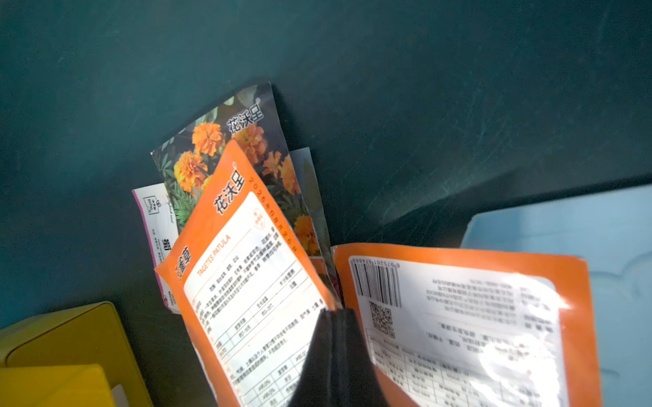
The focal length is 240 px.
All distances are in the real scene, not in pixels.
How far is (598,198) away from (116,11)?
32.1cm

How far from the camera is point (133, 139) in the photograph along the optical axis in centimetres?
20.0

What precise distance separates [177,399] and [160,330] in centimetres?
7.4

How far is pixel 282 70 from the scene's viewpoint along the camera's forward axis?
14.1 cm

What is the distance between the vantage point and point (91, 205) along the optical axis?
9.54 inches

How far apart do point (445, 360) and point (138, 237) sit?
261 mm

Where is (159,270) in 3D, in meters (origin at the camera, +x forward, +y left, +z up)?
(0.175, 0.121, -0.045)

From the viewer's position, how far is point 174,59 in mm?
168

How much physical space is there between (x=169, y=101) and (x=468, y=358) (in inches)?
9.40

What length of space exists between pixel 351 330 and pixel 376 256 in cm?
4.8

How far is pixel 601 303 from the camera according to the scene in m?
0.108

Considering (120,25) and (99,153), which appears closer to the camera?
(120,25)

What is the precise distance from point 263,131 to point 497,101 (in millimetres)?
122

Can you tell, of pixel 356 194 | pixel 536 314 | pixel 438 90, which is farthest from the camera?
pixel 356 194

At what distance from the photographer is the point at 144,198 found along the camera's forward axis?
0.686 ft

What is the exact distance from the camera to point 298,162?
0.146 m

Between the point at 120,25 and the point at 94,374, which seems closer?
the point at 94,374

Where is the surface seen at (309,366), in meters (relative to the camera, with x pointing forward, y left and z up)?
(0.074, 0.005, -0.046)

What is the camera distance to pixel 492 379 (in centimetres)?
10.9

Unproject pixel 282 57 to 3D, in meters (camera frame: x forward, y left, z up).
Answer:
(0.139, 0.026, 0.082)

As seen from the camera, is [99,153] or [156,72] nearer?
[156,72]

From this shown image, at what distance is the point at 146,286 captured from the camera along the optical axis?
0.775 feet

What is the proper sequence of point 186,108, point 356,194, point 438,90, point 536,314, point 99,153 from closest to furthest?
point 536,314 < point 438,90 < point 356,194 < point 186,108 < point 99,153
